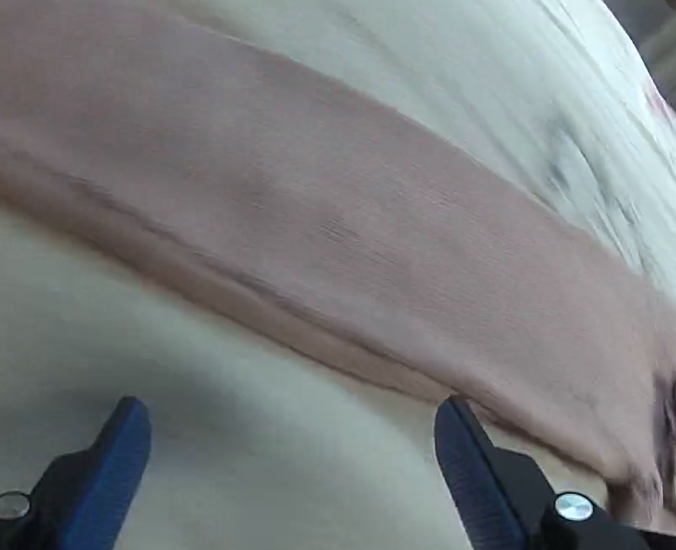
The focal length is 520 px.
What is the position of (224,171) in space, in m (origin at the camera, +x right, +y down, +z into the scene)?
(-0.039, -0.036, 0.175)

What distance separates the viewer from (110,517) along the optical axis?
8.1cm

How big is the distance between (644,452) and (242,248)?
0.243 metres

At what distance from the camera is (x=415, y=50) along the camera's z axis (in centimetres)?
27.7

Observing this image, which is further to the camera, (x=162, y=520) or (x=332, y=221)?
(x=332, y=221)

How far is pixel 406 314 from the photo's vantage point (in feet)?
0.638

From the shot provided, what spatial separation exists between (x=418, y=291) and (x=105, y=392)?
0.416ft

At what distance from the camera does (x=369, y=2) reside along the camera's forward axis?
0.276 metres

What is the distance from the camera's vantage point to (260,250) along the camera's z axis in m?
0.169

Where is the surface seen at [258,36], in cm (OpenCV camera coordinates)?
(-3.4, -10.8, 21.5)

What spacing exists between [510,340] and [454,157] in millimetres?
96

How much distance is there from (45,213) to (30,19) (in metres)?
0.091

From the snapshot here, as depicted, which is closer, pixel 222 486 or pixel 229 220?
pixel 222 486

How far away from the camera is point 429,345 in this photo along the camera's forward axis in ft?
0.640

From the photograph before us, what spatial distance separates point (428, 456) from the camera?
0.556 ft

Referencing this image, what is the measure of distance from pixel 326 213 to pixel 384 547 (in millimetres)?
119

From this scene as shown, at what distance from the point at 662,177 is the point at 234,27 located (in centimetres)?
54.2

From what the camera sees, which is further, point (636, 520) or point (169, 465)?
point (636, 520)

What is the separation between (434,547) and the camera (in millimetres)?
151

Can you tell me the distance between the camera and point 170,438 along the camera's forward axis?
0.397 feet

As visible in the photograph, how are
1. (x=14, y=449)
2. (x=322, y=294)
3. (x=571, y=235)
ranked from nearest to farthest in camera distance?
(x=14, y=449)
(x=322, y=294)
(x=571, y=235)

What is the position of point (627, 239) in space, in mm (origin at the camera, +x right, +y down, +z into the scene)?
(229, -28, 363)

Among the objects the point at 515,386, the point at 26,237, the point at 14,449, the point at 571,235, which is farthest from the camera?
the point at 571,235
